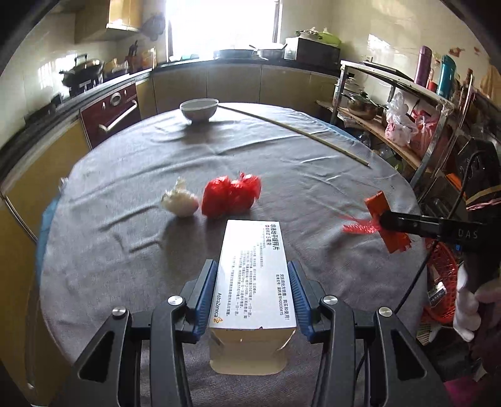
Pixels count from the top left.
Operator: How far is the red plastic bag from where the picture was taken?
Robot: It's 24.4 cm away.
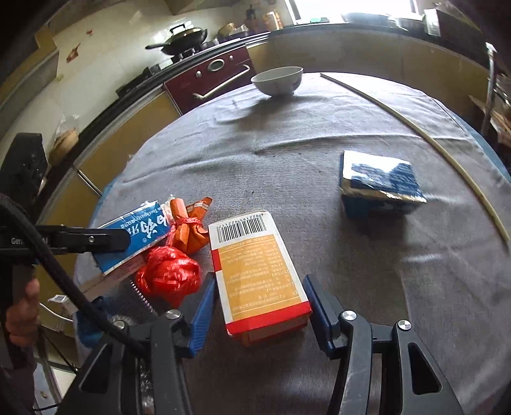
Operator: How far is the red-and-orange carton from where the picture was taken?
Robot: It's 10.5 cm away.
